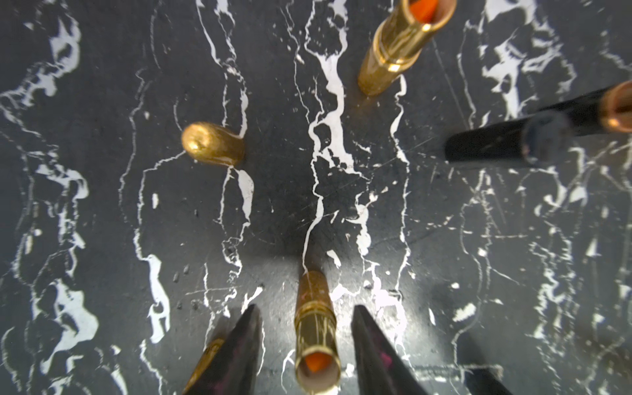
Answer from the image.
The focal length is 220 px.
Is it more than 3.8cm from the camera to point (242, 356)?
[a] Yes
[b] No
[a]
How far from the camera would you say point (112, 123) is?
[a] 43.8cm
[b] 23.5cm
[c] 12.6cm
[c]
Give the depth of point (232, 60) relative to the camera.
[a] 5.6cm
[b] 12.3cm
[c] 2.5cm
[b]
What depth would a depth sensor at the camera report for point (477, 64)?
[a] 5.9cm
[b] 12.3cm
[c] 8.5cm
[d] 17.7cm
[b]
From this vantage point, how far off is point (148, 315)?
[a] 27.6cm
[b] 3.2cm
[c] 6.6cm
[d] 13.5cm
[d]
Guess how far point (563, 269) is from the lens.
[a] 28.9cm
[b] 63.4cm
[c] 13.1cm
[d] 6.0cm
[c]
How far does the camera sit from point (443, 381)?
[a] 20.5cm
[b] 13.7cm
[b]
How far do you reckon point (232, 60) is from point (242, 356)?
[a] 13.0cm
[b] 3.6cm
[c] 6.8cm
[a]
